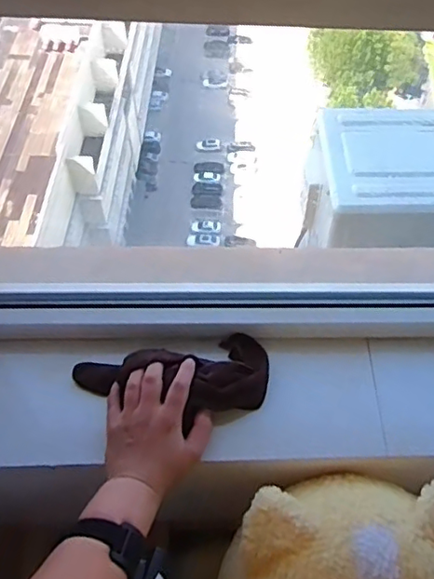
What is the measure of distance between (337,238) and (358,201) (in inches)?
2.98

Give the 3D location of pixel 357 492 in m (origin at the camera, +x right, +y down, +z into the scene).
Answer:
(0.146, 0.206, 0.606)

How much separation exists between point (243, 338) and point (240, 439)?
0.151 meters

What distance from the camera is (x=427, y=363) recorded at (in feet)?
2.398

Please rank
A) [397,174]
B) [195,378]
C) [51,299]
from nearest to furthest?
[195,378]
[51,299]
[397,174]

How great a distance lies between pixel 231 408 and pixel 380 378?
23.4 centimetres

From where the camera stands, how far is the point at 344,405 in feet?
2.500

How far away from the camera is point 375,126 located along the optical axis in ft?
3.226

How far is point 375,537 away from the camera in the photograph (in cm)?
56.4

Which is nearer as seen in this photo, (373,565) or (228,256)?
(373,565)

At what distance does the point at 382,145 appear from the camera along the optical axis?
95.0 cm

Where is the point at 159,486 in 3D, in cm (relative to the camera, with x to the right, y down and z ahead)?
(-5.3, 18.9, 59.4)

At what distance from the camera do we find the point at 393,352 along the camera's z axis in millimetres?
744

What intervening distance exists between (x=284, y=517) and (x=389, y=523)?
10.3cm

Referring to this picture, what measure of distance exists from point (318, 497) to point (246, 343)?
0.606 ft

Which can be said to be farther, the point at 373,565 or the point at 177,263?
the point at 177,263

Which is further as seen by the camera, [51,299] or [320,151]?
[320,151]

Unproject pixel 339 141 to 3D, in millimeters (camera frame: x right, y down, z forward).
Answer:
(215, -261, 951)

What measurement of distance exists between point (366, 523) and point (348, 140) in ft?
2.048

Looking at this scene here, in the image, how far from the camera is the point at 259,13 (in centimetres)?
34.1

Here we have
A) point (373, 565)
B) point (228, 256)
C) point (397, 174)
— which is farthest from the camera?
point (397, 174)

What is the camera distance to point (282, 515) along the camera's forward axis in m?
0.580

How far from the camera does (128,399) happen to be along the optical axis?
614 mm
